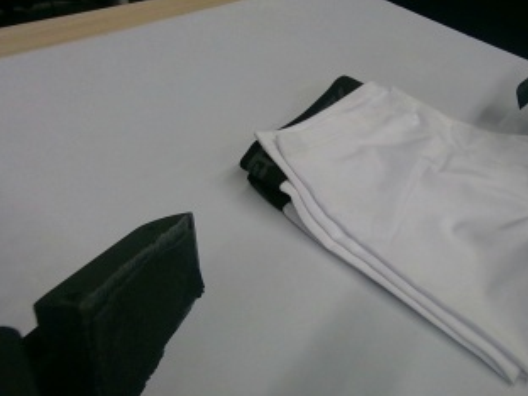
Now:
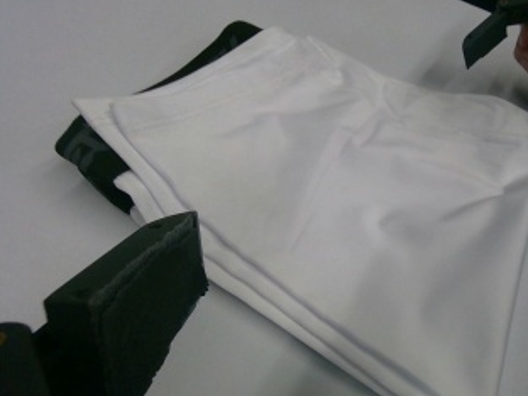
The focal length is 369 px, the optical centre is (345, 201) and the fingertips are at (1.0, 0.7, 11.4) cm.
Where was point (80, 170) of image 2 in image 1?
[250, 177]
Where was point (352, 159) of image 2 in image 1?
[431, 182]
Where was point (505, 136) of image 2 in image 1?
out of view
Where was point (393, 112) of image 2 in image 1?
[459, 147]
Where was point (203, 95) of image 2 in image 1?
[324, 131]
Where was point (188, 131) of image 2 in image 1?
[315, 155]
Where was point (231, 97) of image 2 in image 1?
[341, 132]
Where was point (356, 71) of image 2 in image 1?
[429, 115]
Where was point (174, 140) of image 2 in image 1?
[307, 162]
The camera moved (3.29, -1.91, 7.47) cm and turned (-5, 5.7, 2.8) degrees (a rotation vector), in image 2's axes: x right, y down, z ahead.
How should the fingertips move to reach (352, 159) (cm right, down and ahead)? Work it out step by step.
Same point in image 1: (431, 182)
Lens distortion: small
Corrected for the turn = (431, 182) rotated by (5, -5.7, -2.8) degrees = (392, 147)
Parallax in x = 392 - 352 = 40 px
Pixels from centre = 392 - 345 = 47 px
Depth = (focal length × move right - pixels from centre × move ahead) / parallax = (369 × 3.29 - 47 × 7.47) / 40 = (1214.01 - 351.09) / 40 = 862.92 / 40 = 21.6 cm
Right of the camera = (x - centre x) × depth / focal length = (352 - 345) × 21.6 / 369 = 0.4 cm
Down from the camera = (y - centre y) × depth / focal length = (159 - 201) × 21.6 / 369 = -2.5 cm
Offset = (right, down, depth) - fingertips = (0.4, -2.5, 21.6) - (1.0, 0.7, 11.4) = (-0.6, -3.2, 10.2) cm
Would the fingertips close on that exact spot? no
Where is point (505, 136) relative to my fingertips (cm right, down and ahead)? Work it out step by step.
Same point in image 1: out of view, so can't triangulate
Estimated depth ≈ 24.2 cm
Right of the camera = (x - centre x) × depth / focal length = (505 - 345) × 24.2 / 369 = 10.5 cm
Down from the camera = (y - centre y) × depth / focal length = (136 - 201) × 24.2 / 369 = -4.3 cm
Offset = (right, down, depth) - fingertips = (10.5, -4.3, 24.2) - (1.0, 0.7, 11.4) = (9.5, -5.0, 12.8) cm
Would the fingertips close on that exact spot? no
